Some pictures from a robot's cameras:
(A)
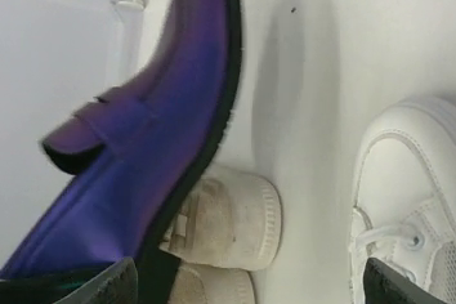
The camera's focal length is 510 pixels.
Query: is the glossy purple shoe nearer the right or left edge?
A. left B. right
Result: A.
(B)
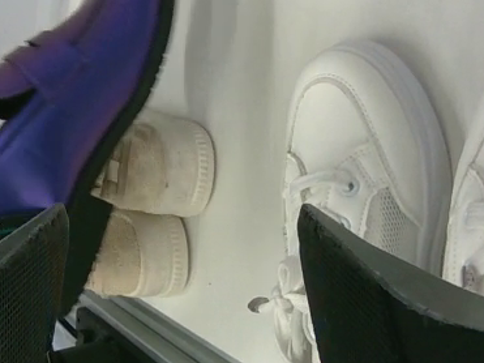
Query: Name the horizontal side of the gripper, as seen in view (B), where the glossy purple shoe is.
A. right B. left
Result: B.
